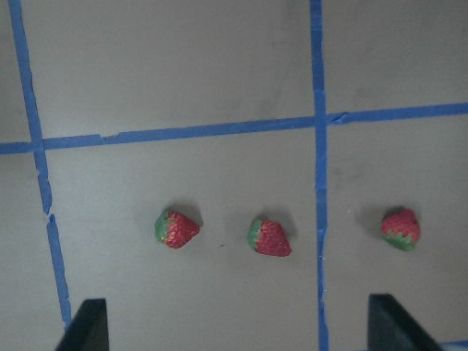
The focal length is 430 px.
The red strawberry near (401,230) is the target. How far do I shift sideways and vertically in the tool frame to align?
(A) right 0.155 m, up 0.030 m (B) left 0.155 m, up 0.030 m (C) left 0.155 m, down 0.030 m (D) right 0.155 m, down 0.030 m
(D)
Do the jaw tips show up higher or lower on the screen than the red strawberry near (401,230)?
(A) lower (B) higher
(A)
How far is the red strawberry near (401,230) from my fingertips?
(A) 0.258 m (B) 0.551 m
(A)
